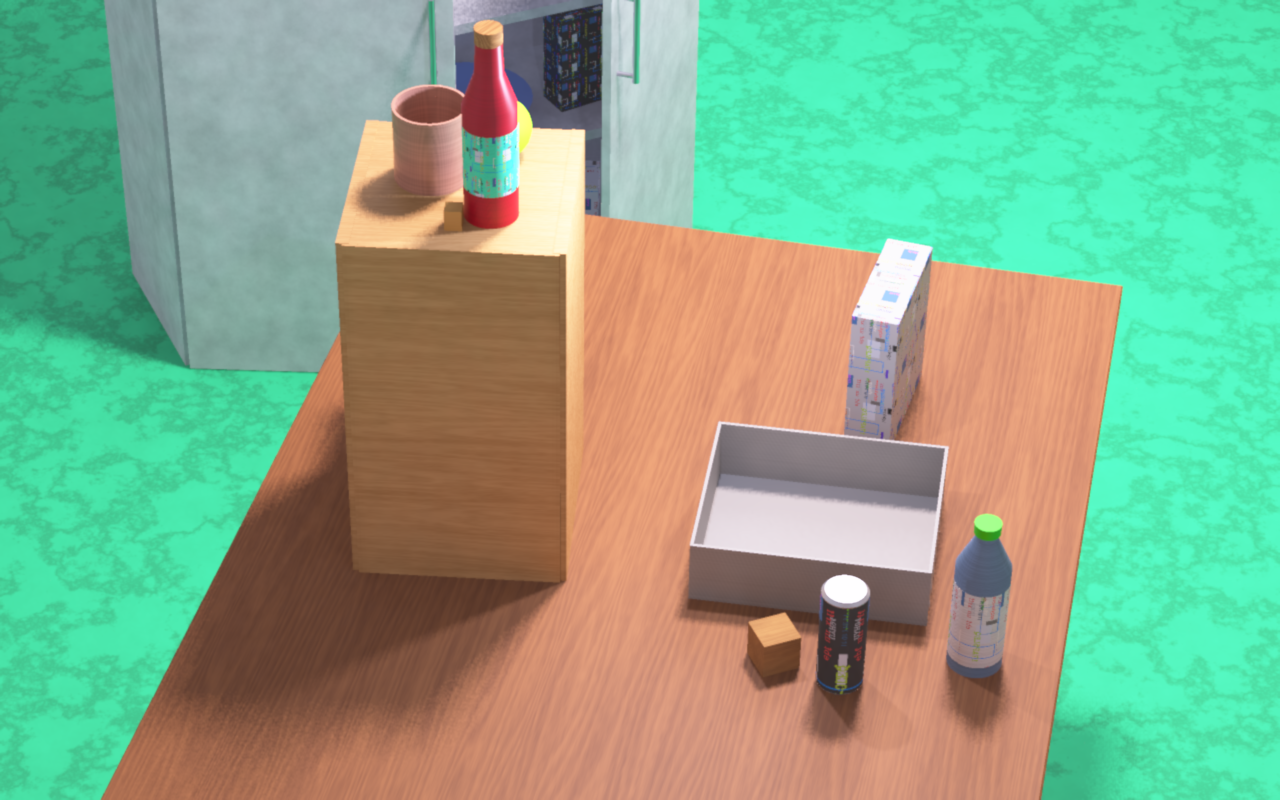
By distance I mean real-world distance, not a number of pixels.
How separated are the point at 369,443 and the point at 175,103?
1.432 m

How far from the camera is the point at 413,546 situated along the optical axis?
11.470 ft

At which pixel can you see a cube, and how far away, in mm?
[774, 644], 3367 mm

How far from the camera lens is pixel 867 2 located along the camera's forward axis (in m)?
5.988

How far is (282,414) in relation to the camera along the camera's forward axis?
4.899 m

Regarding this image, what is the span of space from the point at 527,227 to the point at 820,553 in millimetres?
564

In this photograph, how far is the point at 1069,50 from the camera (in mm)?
5851

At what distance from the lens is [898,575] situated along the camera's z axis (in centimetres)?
342.6

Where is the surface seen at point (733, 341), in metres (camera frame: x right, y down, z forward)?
(0.119, -0.075, 3.897)

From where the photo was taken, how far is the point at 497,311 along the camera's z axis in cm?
329.0

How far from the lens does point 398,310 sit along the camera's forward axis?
329.7 centimetres

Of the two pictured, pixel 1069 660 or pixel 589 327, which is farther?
pixel 1069 660

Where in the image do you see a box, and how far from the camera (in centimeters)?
(888, 341), 361.6 centimeters

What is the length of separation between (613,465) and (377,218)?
21.41 inches

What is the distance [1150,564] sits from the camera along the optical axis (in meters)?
4.631

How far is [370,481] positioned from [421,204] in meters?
0.336

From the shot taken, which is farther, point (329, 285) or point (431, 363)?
point (329, 285)

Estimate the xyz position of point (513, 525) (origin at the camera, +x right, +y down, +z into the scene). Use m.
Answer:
(-0.144, 0.142, 3.468)

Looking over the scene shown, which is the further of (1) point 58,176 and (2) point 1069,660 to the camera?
(1) point 58,176
